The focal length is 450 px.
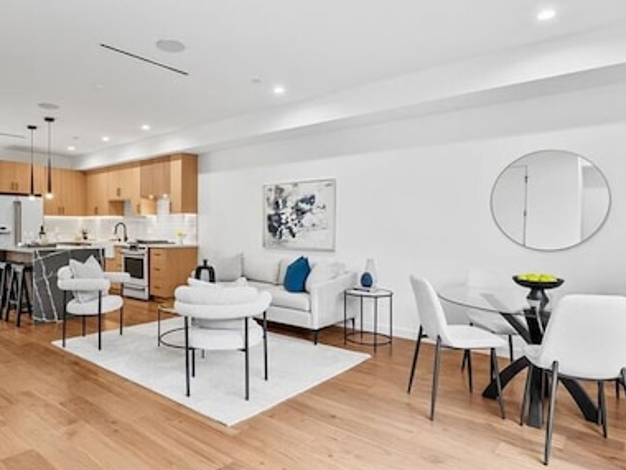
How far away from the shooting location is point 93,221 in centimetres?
978

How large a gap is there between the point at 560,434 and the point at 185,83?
4.53 metres

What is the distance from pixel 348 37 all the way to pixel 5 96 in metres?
4.25

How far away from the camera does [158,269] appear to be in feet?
24.0

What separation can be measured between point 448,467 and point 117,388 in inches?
96.2

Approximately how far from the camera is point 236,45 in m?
3.82

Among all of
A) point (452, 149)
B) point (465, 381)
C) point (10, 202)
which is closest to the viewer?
point (465, 381)

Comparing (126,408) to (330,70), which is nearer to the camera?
(126,408)

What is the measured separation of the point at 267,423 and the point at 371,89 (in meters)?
3.52

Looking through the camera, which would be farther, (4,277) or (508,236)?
(4,277)

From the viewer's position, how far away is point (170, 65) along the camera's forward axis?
4239mm

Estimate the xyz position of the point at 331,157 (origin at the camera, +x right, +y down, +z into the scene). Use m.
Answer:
(0.22, -1.02, 5.88)

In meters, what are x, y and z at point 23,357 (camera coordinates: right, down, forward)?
(-2.81, 1.18, 4.11)

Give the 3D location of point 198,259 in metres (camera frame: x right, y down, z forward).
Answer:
(-2.05, 0.43, 7.72)

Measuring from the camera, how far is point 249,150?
22.5ft

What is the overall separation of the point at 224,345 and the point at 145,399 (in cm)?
70

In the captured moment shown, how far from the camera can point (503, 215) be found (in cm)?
463

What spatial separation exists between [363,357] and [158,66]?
11.6ft

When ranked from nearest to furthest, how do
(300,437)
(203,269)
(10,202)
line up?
(300,437), (203,269), (10,202)

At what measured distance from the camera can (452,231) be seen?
16.2ft

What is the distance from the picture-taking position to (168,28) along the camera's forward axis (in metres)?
3.46

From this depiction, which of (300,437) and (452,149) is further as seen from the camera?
(452,149)

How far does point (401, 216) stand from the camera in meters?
5.30
